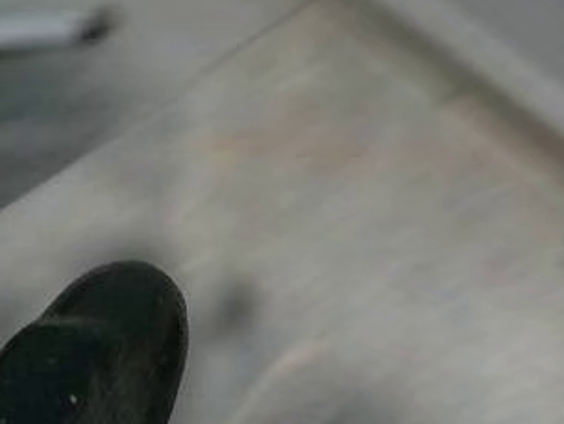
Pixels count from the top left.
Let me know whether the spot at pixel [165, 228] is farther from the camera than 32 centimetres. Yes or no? Yes
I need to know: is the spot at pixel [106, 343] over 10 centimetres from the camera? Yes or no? No
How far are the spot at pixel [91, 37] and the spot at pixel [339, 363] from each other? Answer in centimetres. 46.3
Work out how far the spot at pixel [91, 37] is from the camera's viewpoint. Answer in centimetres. 87.4
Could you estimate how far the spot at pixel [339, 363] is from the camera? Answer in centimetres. 71.6
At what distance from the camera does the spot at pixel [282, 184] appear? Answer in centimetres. 80.4
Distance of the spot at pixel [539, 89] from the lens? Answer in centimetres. 75.0
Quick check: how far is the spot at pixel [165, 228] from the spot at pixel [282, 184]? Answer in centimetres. 13.1
